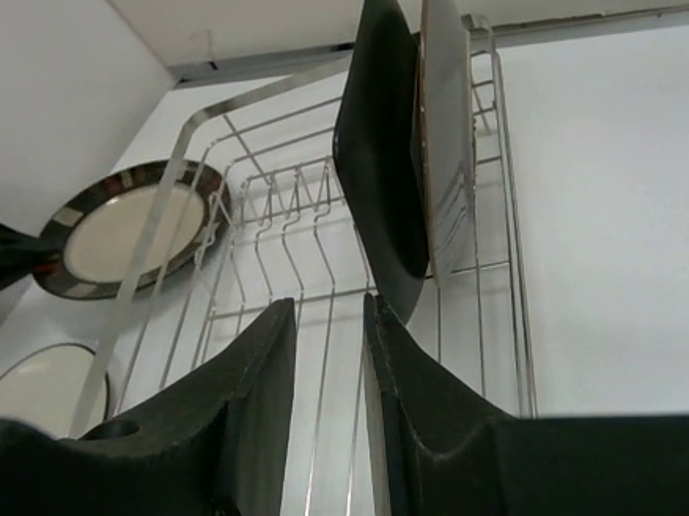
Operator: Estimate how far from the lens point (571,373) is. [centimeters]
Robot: 39.8
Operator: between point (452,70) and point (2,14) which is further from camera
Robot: point (2,14)
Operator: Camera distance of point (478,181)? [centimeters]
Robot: 53.6
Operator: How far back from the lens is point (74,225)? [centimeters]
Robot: 71.7
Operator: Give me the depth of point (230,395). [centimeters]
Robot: 8.9
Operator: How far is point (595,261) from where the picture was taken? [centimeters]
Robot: 43.8
